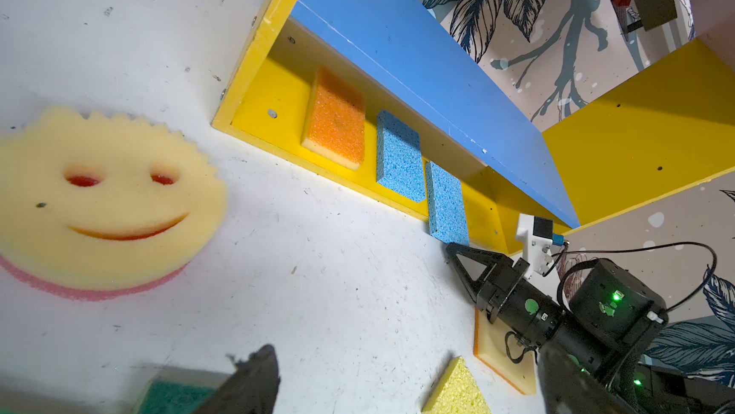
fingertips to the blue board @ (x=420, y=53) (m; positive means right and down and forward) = (+0.018, -0.074, +0.265)
